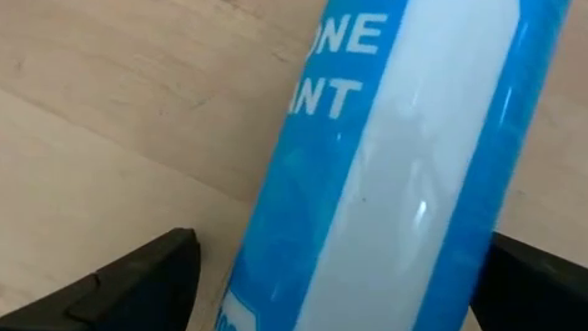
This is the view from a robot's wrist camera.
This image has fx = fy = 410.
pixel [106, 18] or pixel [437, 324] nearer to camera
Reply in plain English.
Pixel [437, 324] is nearer.

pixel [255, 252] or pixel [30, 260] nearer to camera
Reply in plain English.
Pixel [255, 252] is nearer.

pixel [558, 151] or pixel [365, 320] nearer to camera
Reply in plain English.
Pixel [365, 320] is nearer.

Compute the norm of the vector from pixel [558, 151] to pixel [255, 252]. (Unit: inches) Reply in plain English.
The distance is about 3.8 inches.

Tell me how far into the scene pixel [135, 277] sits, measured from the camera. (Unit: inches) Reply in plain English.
That's 2.8 inches.

